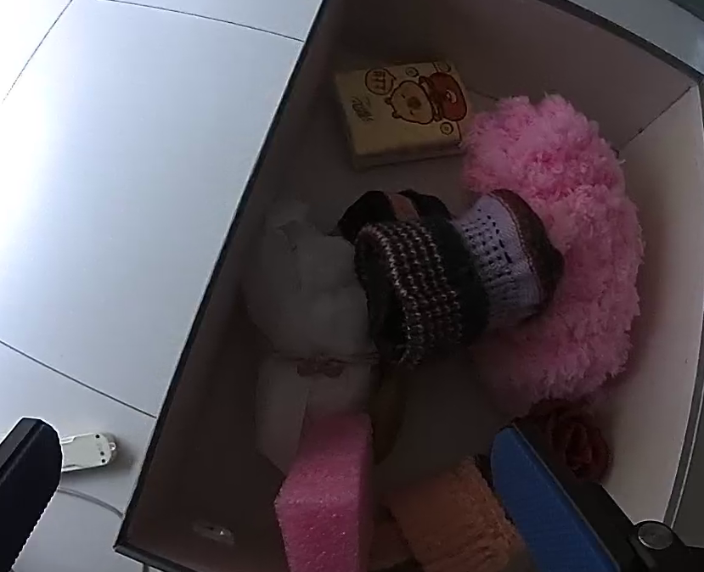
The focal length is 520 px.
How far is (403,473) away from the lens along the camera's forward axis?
0.748 feet

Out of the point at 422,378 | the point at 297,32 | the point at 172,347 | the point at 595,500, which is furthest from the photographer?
the point at 297,32

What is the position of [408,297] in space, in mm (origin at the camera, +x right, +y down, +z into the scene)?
(19, 4, 172)

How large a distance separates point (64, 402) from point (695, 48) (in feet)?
2.791

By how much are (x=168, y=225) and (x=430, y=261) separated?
0.666 m

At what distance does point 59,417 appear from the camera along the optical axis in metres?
0.671

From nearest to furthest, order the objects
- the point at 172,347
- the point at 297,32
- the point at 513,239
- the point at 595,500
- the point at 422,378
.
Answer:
the point at 595,500 → the point at 513,239 → the point at 422,378 → the point at 172,347 → the point at 297,32

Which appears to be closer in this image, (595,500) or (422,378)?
(595,500)

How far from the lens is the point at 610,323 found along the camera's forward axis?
202mm

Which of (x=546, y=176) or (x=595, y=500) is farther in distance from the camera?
(x=546, y=176)

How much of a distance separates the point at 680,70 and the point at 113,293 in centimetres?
74.5

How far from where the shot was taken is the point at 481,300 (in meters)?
0.180

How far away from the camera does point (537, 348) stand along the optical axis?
0.209 m

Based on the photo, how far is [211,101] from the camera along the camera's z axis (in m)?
0.825

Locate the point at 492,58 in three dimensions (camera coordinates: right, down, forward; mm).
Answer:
(78, -119, 254)

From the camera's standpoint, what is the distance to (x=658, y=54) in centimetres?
21.1

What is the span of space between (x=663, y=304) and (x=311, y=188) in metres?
0.183

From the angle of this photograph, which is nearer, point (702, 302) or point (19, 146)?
point (702, 302)

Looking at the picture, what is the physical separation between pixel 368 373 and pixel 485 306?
0.179ft

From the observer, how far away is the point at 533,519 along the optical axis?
0.302ft

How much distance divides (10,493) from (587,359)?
8.03 inches

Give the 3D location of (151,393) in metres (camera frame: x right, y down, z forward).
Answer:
(-0.283, 0.157, 0.700)

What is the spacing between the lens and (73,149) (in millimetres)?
770
